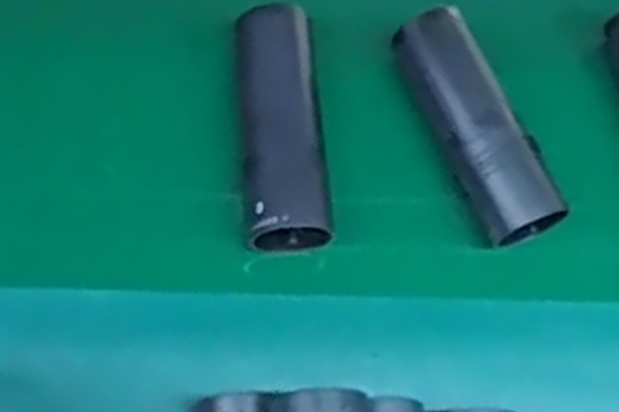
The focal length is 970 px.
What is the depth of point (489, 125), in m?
0.623
